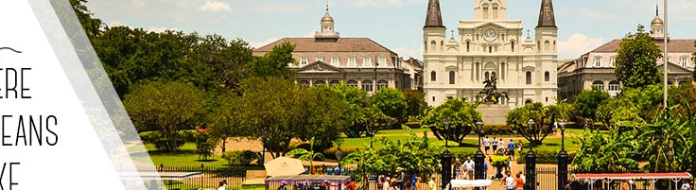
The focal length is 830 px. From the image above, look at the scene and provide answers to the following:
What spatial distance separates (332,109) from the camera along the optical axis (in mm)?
43657

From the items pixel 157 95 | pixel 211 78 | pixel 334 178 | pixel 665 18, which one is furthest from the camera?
pixel 211 78

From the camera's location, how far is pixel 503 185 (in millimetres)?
31581

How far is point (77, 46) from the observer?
50516 millimetres

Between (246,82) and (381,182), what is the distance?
95.9ft

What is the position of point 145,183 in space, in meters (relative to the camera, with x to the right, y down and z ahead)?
(-5.93, 2.61, 24.87)

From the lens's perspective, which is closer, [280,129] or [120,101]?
[280,129]

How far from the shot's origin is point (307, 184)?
82.2ft

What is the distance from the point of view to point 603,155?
27.0 m

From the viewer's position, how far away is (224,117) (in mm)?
42759

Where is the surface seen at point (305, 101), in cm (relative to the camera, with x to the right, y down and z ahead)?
(-210, 34, 4207)

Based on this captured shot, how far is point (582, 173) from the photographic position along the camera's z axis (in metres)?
25.5

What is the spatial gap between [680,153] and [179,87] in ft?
111

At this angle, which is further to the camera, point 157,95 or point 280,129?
point 157,95

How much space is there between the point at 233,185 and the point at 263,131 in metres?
8.67

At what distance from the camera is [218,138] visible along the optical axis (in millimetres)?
43754

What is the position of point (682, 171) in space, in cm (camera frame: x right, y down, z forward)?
(1080, 248, 2609)

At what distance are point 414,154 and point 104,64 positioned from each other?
31.4 metres

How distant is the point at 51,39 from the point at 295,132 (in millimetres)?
15012

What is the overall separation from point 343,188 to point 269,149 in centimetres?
1709

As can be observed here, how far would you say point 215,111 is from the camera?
4715 cm

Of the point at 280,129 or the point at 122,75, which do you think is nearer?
the point at 280,129

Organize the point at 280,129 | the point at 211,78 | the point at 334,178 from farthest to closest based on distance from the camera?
the point at 211,78, the point at 280,129, the point at 334,178
